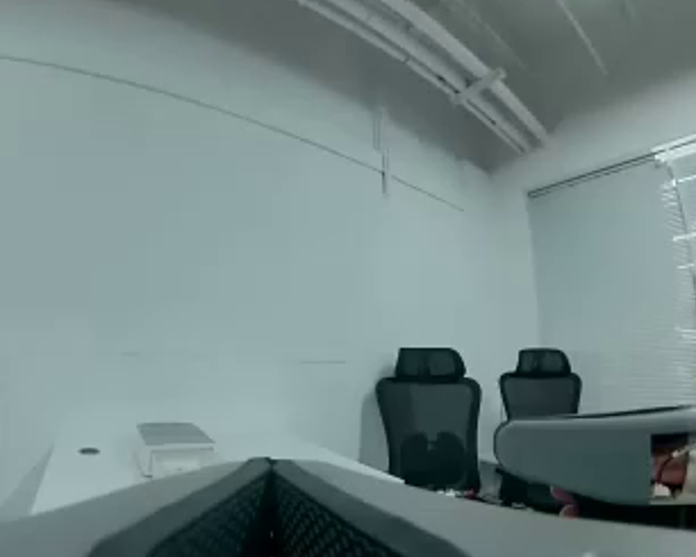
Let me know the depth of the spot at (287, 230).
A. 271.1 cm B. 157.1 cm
B. 157.1 cm
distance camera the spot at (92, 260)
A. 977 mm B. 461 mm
A. 977 mm
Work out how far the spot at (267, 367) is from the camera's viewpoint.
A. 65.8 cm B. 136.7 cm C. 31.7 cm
B. 136.7 cm
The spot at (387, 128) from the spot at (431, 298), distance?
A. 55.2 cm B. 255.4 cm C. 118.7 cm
C. 118.7 cm
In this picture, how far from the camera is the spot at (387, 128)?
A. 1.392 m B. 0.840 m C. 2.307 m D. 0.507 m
C. 2.307 m
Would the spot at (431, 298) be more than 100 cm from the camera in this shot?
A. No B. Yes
B. Yes
